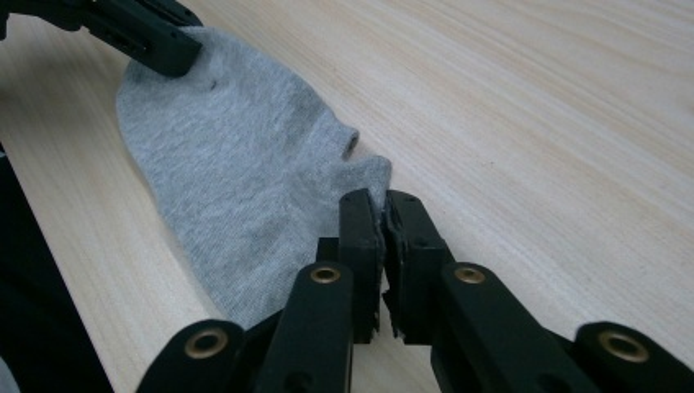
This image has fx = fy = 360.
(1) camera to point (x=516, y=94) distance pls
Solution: ~164 millimeters
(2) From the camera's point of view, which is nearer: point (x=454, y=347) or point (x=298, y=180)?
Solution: Point (x=454, y=347)
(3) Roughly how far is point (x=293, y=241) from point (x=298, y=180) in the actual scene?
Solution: ~26 millimeters
